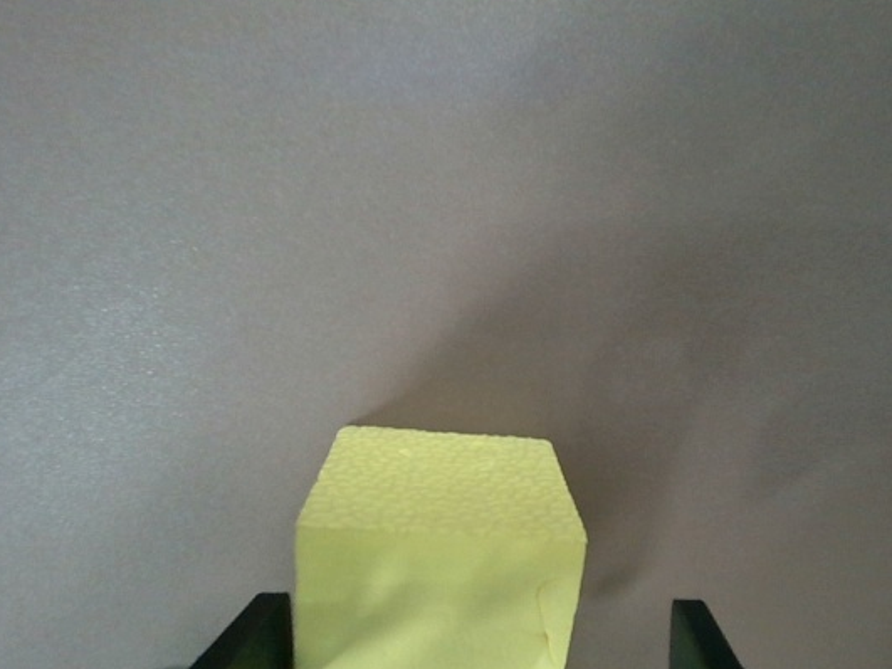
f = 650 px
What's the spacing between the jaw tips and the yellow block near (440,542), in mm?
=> It measures 47mm.
